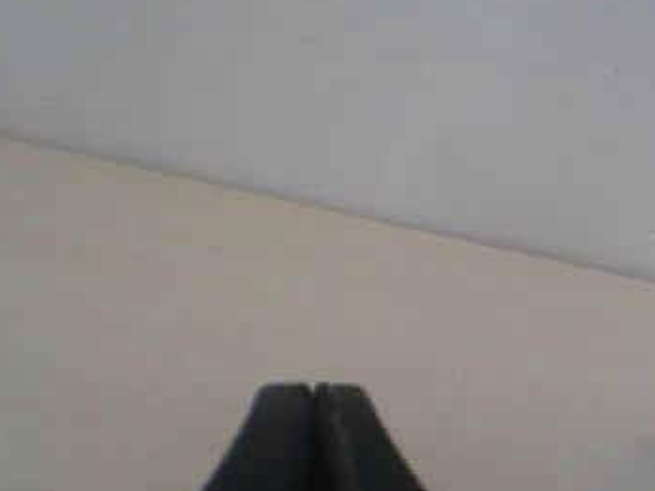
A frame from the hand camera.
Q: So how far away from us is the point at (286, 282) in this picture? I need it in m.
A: Close to 0.614 m.
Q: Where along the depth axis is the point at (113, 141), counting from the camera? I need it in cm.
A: It's 68.8 cm away.
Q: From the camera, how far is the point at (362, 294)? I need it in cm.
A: 63.1 cm.
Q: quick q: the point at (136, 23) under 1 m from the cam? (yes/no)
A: Yes.
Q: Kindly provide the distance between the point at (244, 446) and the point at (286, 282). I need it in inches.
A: ~20.3 in
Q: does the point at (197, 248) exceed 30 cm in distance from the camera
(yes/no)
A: Yes.
